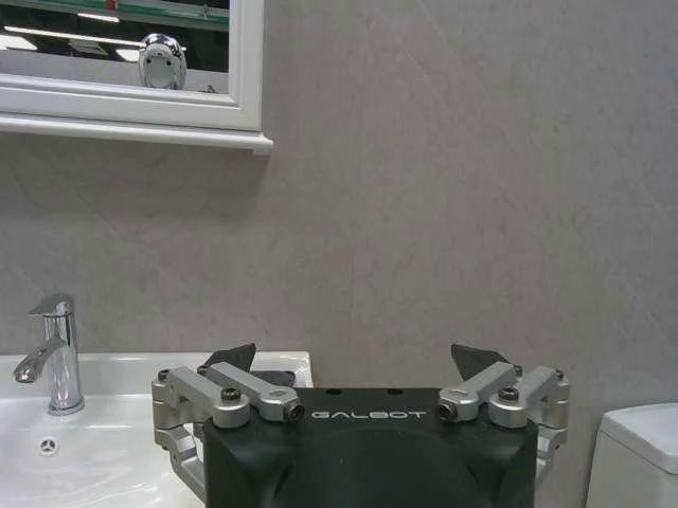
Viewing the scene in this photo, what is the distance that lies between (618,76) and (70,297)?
1.03 m

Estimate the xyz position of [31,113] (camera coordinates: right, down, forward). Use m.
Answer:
(-0.406, -0.191, 0.552)

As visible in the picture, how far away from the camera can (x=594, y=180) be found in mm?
796

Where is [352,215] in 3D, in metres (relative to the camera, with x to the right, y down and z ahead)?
(0.033, -0.072, 0.739)

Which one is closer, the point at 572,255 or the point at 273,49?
the point at 273,49

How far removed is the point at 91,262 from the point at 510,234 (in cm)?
75.0

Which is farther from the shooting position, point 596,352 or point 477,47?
point 596,352

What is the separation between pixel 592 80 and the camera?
0.76m

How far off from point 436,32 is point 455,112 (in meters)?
0.14

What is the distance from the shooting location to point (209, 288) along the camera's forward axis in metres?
0.72

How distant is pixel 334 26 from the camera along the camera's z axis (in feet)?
2.23

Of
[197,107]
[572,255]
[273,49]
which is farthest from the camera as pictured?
[572,255]

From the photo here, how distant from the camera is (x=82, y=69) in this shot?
59.6 centimetres

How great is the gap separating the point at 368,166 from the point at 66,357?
0.57 metres

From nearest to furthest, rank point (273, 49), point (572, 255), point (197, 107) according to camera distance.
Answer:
point (197, 107) → point (273, 49) → point (572, 255)

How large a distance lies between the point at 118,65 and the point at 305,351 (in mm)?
555

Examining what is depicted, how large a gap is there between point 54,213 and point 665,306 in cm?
118.4

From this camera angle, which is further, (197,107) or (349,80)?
(349,80)

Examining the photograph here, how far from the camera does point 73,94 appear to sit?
0.55 metres

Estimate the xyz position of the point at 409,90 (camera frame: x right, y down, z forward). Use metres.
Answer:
(0.132, -0.287, 0.716)

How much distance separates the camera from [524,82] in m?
0.74

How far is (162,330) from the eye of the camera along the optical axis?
2.376 feet

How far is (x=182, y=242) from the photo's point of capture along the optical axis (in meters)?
0.70
